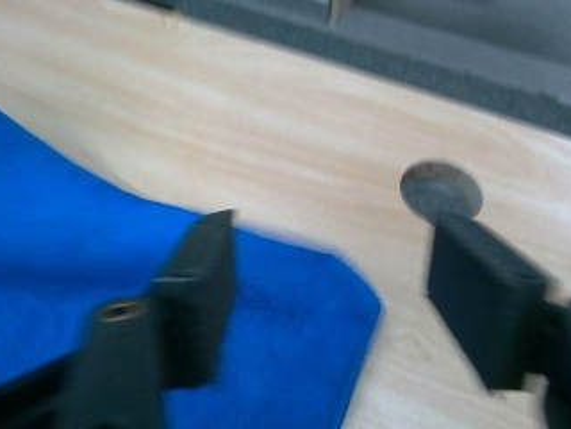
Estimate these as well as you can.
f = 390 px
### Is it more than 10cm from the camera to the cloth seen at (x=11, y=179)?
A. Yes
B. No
A. Yes

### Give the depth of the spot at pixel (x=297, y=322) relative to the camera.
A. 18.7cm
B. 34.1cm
A. 18.7cm

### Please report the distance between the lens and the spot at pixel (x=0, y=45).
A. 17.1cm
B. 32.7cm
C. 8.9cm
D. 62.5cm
B. 32.7cm

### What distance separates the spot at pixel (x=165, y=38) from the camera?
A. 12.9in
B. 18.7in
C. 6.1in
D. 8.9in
A. 12.9in

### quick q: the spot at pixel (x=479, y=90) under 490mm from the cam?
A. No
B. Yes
A. No

